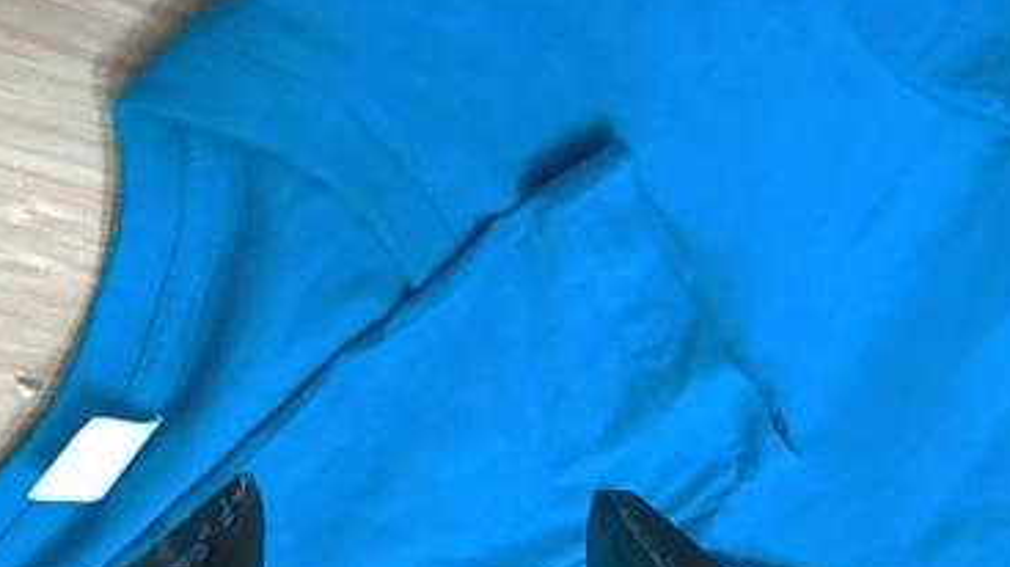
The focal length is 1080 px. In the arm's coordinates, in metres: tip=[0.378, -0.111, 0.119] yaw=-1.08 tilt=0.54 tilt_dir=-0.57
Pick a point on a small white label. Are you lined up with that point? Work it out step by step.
Small white label: pixel (97, 458)
Going straight down, the gripper lands at: (203, 201)
Gap right in the image ≈ -0.032 m
Gap up in the image ≈ -0.056 m
Image right, in the arm's axes = (cos(yaw), sin(yaw)) = (cos(-1.08), sin(-1.08)) = (0.471, -0.882)
Image up, in the arm's axes = (-sin(yaw), cos(yaw)) = (0.882, 0.471)
Move = gap right * image right + gap up * image up = -0.032 * (0.471, -0.882) + (-0.056) * (0.882, 0.471) = (-0.064, 0.002) m
Goal = tip + move = (0.378, -0.111) + (-0.064, 0.002) = (0.314, -0.109) m
Length of the move = sqrt((-0.064)^2 + 0.002^2) = 0.064 m
Lined up (within 0.02 m)? 0.064 >= 0.02, so no
